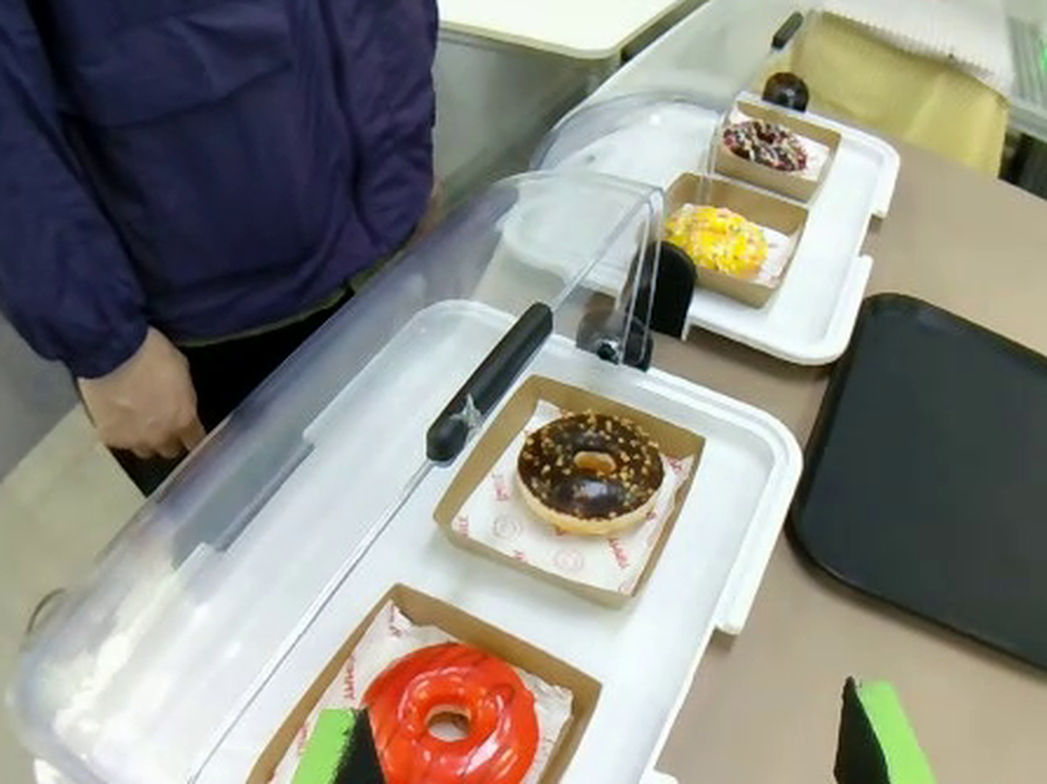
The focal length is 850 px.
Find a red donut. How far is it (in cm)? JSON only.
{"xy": [467, 775], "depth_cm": 38.7}
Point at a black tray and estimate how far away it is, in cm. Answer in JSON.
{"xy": [956, 494], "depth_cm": 58.6}
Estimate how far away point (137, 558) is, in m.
0.43
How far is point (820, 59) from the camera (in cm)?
132.7
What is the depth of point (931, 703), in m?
0.47
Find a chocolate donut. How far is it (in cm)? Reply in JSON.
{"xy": [586, 469], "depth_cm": 53.5}
